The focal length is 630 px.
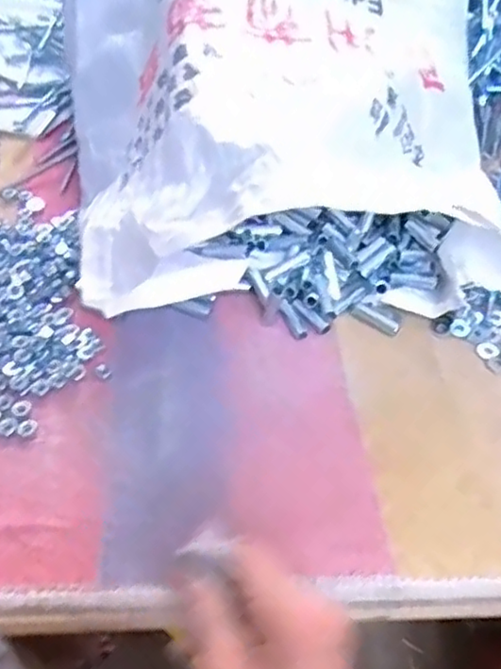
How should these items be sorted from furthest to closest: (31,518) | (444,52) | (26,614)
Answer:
(444,52), (31,518), (26,614)

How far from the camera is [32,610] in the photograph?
1.193 ft

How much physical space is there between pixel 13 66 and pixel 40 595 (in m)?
0.752

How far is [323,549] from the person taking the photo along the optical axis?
1.359ft

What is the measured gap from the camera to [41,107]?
2.582 feet

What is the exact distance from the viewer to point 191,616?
28.5 centimetres

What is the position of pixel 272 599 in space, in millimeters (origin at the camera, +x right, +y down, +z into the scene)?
(10, 120, 270)

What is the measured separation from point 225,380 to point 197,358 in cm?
3.3

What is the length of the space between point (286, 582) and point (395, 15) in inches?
22.05

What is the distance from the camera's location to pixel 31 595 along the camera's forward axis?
14.38 inches

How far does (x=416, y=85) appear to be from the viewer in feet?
1.966

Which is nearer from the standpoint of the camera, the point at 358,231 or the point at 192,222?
the point at 192,222

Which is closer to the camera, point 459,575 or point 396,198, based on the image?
point 459,575

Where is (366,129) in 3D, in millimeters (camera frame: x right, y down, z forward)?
(89, -154, 529)

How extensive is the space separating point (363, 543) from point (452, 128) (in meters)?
0.425

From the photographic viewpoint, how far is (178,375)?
0.518 m

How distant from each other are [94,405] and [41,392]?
0.044m

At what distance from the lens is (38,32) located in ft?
3.078

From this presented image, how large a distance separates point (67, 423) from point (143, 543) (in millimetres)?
119

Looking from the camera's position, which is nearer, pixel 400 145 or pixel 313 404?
pixel 313 404

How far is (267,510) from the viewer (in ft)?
1.406

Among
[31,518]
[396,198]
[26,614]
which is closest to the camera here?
[26,614]

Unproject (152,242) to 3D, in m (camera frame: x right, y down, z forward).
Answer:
(-0.069, -0.060, 0.448)
